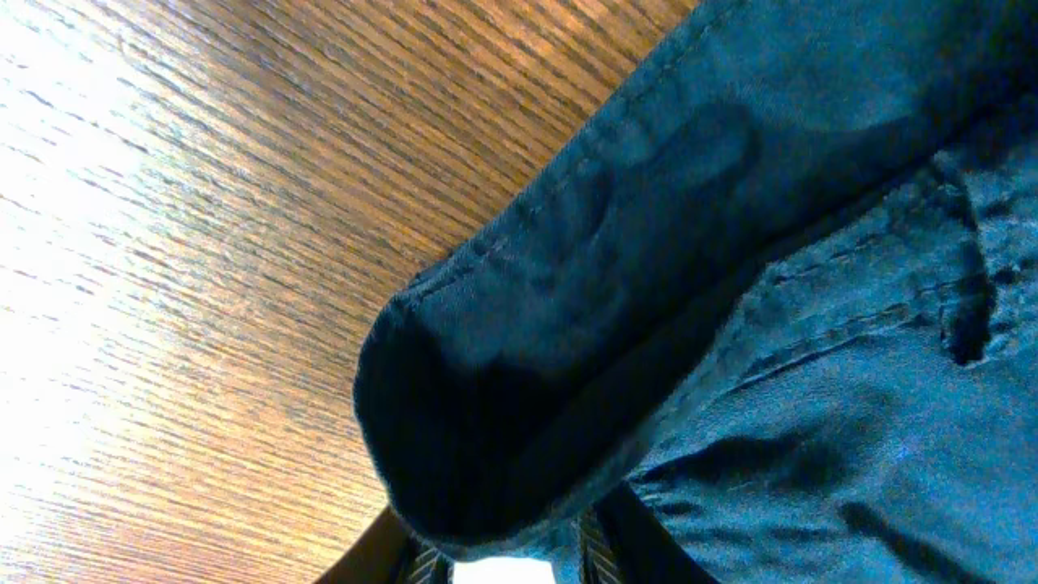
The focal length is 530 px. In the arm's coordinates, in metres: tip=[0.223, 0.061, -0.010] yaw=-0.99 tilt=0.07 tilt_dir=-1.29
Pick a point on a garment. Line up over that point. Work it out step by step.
Garment: pixel (722, 334)
Where the gripper would land: (515, 463)
Offset right in the image ≈ 0.033 m
Offset up in the image ≈ 0.030 m
Image right, in the arm's axes = (cos(yaw), sin(yaw)) = (cos(-0.99), sin(-0.99)) = (0.549, -0.836)
Image up, in the arm's axes = (-sin(yaw), cos(yaw)) = (0.836, 0.549)
Move = offset right × image right + offset up × image up = 0.033 × (0.549, -0.836) + 0.030 × (0.836, 0.549) = (0.043, -0.011) m
Goal = tip + move = (0.223, 0.061) + (0.043, -0.011) = (0.266, 0.050) m
Length of the move = √(0.043² + (-0.011)²) = 0.044 m
Already lined up (within 0.02 m)? 0.044 ≥ 0.02, so no
